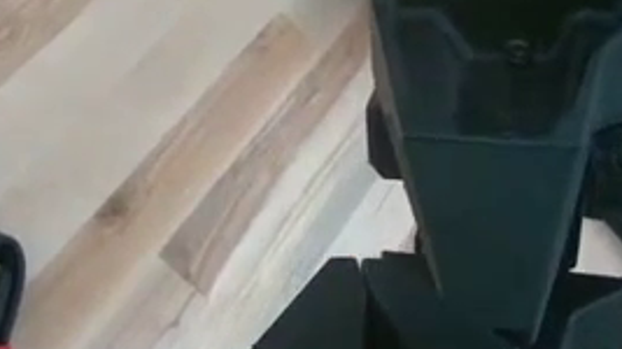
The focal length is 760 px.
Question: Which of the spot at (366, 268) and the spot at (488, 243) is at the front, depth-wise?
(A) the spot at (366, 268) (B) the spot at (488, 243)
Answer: A

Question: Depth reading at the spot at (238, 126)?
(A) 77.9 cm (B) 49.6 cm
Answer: B

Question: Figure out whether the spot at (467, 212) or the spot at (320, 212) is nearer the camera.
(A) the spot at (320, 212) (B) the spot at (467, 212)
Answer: B

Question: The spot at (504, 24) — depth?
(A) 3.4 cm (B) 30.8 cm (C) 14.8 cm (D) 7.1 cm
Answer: C

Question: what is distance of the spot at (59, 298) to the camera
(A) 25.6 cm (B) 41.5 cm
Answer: B

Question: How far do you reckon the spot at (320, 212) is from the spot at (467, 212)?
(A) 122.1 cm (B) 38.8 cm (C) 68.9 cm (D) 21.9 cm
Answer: B

